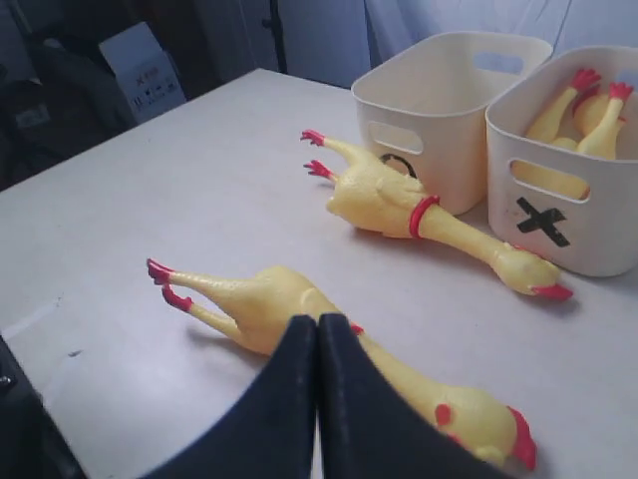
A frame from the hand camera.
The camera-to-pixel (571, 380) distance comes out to 41.7 centimeters.
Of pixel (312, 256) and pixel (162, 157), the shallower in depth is pixel (312, 256).
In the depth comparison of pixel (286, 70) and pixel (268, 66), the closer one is pixel (286, 70).
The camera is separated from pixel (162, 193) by 77.9 centimeters.
